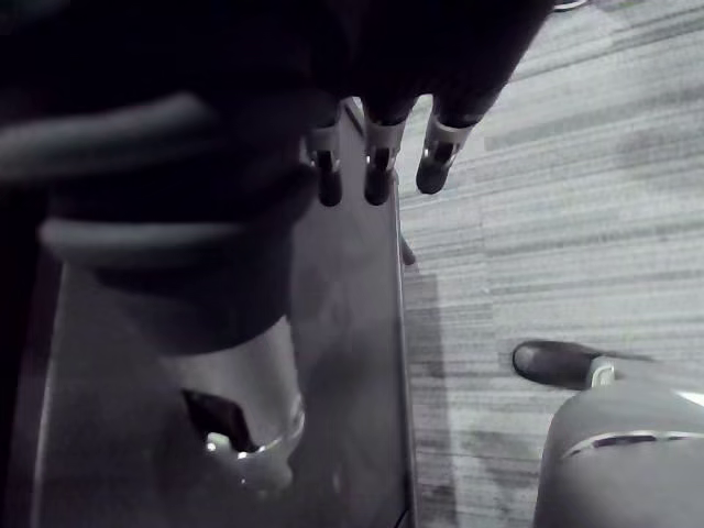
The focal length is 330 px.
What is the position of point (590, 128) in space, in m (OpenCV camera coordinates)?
(0.445, -0.264, 0.597)

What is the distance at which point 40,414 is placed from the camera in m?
0.086

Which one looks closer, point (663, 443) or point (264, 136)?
point (264, 136)

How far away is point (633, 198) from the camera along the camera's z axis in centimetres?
54.7

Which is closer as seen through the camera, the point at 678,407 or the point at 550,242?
the point at 678,407

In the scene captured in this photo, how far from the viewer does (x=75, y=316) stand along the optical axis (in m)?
0.098

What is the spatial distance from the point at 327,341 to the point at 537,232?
525mm

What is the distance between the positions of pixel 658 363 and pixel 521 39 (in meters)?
0.639

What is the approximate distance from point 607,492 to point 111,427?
20.0cm

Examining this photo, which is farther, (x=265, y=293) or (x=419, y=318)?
(x=419, y=318)

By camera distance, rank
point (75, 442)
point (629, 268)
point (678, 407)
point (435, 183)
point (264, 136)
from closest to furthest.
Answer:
point (264, 136) → point (75, 442) → point (435, 183) → point (678, 407) → point (629, 268)

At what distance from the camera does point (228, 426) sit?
0.075 m

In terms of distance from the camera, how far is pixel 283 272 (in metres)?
0.065

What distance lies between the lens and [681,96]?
1.783 feet

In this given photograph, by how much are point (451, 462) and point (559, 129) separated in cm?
64.0

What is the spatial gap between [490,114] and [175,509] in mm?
794

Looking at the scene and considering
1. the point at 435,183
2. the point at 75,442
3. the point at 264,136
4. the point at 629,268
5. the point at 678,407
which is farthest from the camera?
the point at 629,268

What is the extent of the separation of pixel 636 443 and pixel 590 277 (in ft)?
1.543

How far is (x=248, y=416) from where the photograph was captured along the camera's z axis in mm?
74

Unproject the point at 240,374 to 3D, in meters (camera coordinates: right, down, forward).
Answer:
(-0.021, 0.020, 0.068)

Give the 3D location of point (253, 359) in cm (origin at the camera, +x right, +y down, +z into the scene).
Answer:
(-1.8, 1.7, 6.8)

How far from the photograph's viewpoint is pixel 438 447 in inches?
23.58

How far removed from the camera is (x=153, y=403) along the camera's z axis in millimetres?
114
